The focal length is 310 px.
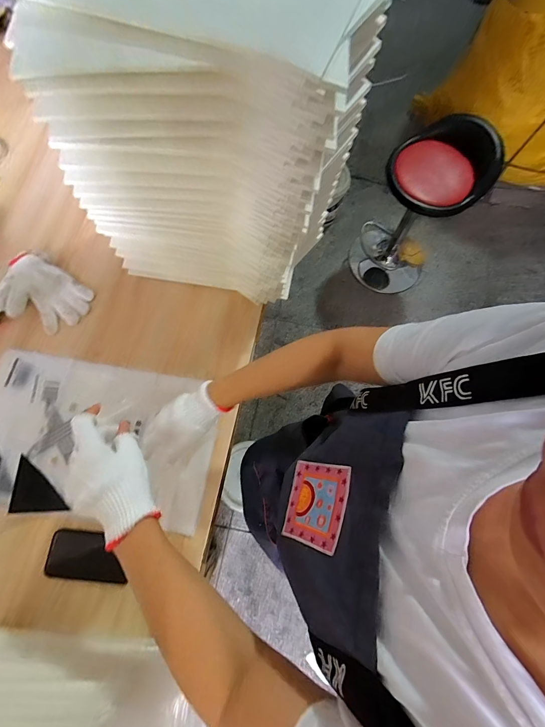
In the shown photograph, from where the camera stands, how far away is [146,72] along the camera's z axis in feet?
1.173

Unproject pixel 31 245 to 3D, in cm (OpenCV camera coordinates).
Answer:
(-58.9, -28.6, 78.2)

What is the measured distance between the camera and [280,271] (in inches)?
24.05

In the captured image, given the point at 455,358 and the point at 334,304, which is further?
the point at 334,304

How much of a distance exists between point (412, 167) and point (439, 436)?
1341mm

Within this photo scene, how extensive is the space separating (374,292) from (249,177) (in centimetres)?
143.9

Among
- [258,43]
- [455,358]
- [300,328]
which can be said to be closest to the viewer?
[455,358]

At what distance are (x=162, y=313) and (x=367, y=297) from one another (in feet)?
4.262

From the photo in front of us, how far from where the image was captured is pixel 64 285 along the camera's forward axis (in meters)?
0.718

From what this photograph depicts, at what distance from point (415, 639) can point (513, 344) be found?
20.7 centimetres

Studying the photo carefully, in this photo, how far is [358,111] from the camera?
20.71 inches

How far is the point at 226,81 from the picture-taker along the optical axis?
34.8 cm

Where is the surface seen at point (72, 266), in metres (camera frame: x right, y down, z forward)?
(-0.477, -0.229, 0.759)

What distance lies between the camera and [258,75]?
335 millimetres

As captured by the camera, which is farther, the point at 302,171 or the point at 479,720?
the point at 302,171

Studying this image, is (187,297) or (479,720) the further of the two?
(187,297)

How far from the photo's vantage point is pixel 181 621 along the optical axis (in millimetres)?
300

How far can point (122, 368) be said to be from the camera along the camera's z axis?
66.3 centimetres

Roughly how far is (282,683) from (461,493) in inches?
9.39

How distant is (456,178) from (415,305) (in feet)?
2.059

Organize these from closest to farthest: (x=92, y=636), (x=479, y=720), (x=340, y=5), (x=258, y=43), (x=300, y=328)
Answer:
(x=479, y=720) → (x=92, y=636) → (x=340, y=5) → (x=258, y=43) → (x=300, y=328)

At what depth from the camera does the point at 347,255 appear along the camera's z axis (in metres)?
1.772

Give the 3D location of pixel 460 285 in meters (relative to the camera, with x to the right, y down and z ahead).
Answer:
(1.063, -0.438, 1.744)
